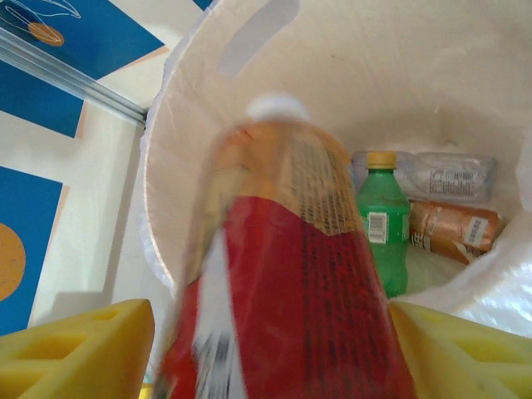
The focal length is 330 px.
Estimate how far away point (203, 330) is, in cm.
7.0
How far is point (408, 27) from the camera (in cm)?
25.8
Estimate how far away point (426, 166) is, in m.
0.37
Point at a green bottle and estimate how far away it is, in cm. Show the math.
Location: (383, 204)
Edges: (369, 153), (406, 285)
Size in the image = sqrt((406 - 369)**2 + (285 - 153)**2) = 137 px
True size ~ 14.8 cm
Distance from the camera = focal length * true size / size in the image = 330 * 14.8 / 137 = 35.6 cm
